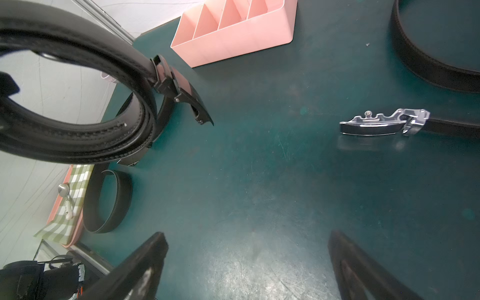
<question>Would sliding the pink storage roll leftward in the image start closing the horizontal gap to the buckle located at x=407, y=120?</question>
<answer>No.</answer>
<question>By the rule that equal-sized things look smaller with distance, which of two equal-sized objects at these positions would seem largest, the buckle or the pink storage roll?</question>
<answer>The buckle.</answer>
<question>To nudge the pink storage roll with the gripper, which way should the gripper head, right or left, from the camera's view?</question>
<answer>Left.</answer>
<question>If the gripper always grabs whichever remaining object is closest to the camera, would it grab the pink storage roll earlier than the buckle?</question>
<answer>No.</answer>
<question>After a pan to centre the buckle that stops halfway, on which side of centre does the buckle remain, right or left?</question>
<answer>Right.</answer>
